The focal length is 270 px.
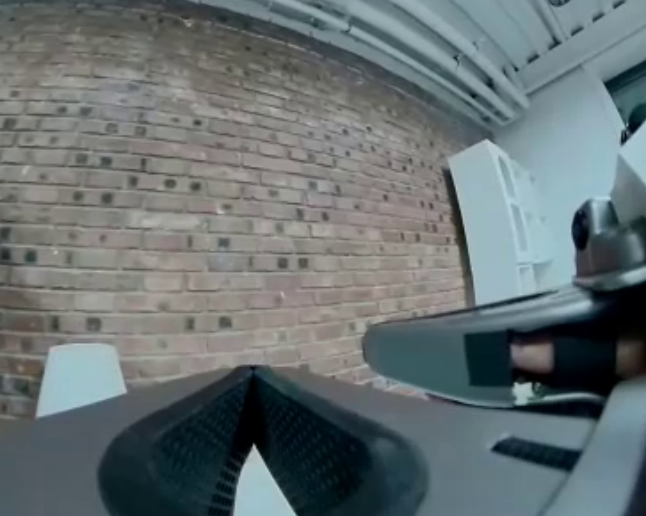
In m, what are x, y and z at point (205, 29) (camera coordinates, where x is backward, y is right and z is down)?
(-0.830, -0.441, -0.977)

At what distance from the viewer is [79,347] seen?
399mm

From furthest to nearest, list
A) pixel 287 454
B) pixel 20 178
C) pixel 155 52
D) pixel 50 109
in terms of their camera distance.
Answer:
pixel 155 52, pixel 50 109, pixel 20 178, pixel 287 454

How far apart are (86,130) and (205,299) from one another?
64.1 centimetres

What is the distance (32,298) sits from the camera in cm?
42.8

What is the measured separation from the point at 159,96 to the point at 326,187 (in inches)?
27.45

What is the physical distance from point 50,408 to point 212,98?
3.352ft

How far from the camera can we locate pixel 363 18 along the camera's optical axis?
1.087 m

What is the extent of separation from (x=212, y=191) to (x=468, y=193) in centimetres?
135.0

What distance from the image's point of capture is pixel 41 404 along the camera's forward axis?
31.1cm

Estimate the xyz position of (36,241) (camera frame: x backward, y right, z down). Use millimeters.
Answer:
(-445, -728, -27)

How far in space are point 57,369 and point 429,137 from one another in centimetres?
197.7

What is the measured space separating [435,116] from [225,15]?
4.831ft

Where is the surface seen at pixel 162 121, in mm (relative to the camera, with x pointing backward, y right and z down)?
(-689, -495, -441)

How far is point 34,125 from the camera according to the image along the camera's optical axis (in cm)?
44.1

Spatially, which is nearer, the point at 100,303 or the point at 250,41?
the point at 100,303

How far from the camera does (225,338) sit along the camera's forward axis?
28.64 inches

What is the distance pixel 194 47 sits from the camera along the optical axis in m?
0.791

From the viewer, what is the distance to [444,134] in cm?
174.3

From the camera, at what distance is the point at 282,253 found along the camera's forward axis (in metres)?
0.876

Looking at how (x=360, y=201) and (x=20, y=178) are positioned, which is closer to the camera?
(x=20, y=178)

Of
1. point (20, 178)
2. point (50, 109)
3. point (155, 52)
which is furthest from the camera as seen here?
point (155, 52)

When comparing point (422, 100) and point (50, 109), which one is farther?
point (422, 100)
